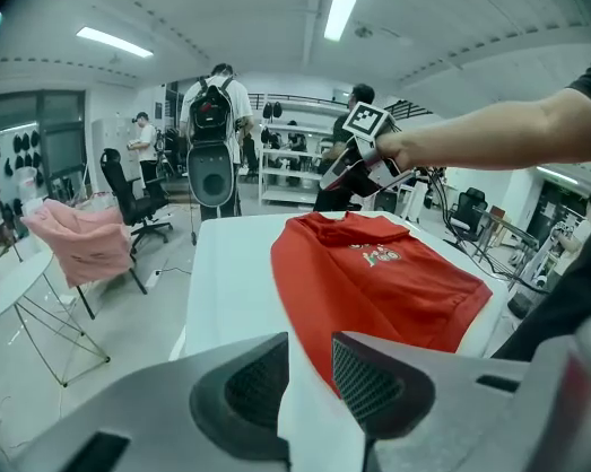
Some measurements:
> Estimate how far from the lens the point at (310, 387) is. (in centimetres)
I'd say 13.9 cm.
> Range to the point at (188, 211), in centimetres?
The point at (188, 211) sits about 265.7 cm away.
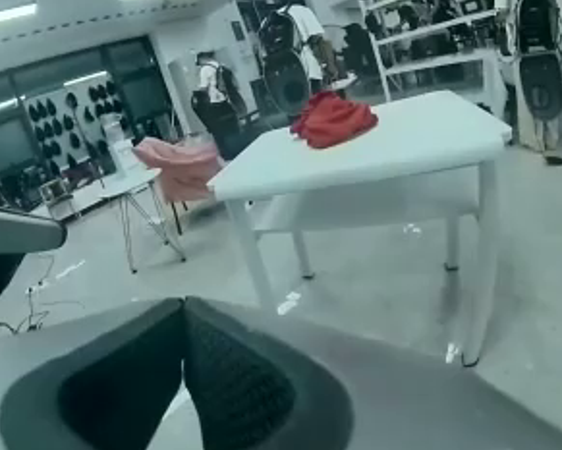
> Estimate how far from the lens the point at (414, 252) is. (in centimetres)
I'd say 156.8 cm.
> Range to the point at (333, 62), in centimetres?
The point at (333, 62) sits about 220.1 cm away.
